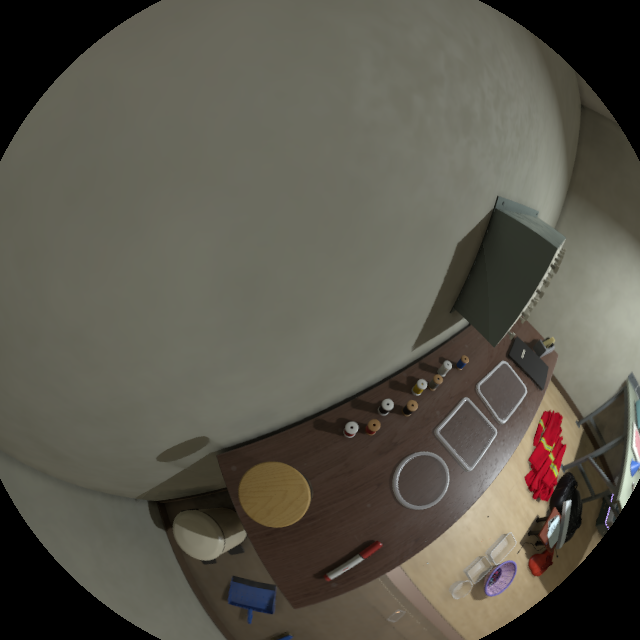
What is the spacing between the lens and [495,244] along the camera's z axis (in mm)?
309

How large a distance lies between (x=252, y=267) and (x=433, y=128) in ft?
0.778

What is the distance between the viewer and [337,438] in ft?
1.420

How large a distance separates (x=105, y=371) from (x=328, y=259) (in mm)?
277

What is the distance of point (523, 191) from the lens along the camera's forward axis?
29.8 centimetres

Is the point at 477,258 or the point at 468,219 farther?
the point at 477,258

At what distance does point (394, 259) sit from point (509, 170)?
1.150 feet

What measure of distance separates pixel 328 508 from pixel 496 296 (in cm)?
56.1

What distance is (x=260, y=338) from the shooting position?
23.4cm

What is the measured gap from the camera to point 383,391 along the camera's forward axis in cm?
51.4

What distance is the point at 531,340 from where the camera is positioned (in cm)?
60.9

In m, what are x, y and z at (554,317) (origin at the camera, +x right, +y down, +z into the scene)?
(2.175, -0.023, 1.136)

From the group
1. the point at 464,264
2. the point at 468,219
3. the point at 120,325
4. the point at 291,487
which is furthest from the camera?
the point at 464,264

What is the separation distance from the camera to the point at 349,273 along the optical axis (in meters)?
0.231

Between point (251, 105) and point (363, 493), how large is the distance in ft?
1.899

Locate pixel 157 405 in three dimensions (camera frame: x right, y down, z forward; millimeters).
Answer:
(-224, 118, 221)

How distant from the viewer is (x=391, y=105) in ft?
0.368

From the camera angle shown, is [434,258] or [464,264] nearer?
[434,258]

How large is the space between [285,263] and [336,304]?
9.2cm

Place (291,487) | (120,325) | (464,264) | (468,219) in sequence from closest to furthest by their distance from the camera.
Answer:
(120,325) → (291,487) → (468,219) → (464,264)

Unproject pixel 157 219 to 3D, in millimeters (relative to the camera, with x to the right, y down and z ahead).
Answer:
(-112, -69, 107)

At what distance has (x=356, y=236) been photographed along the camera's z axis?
201 mm

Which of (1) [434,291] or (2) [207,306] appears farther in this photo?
(1) [434,291]
